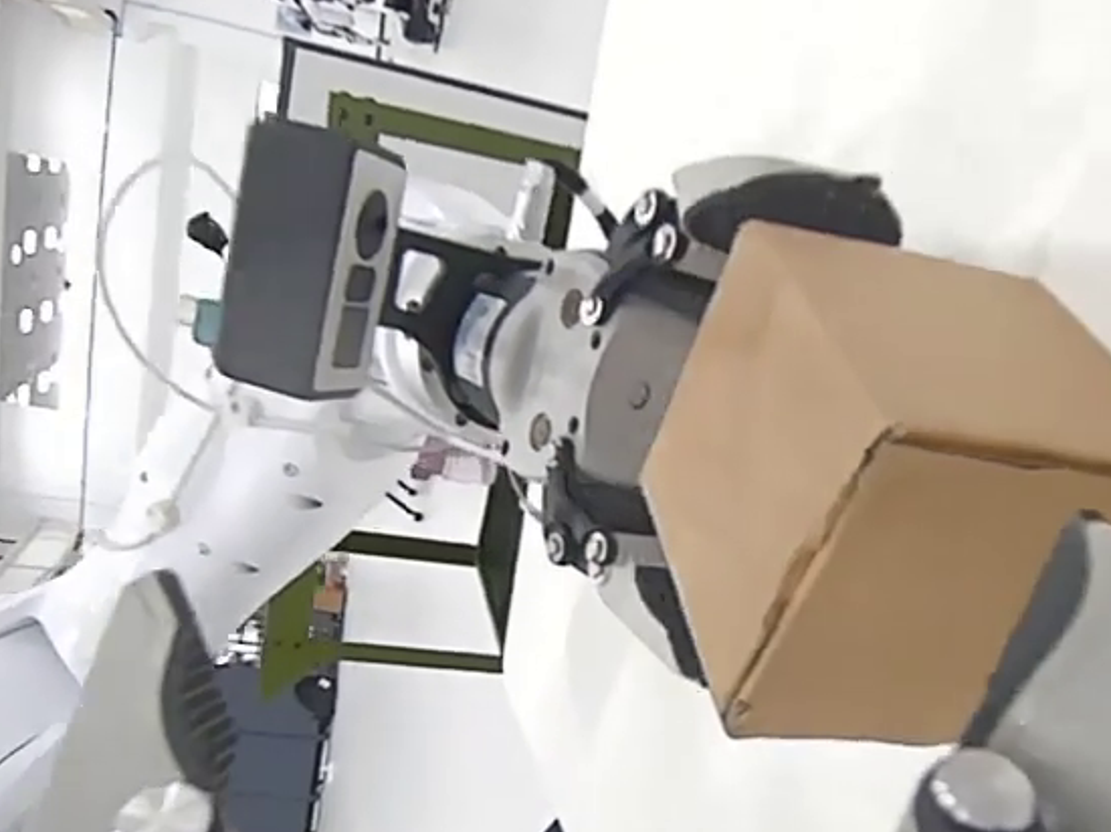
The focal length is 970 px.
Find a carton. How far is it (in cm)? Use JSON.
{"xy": [916, 501], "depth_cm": 17.4}
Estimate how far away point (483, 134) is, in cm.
99.6
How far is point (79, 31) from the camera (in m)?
6.09
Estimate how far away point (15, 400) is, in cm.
641.7
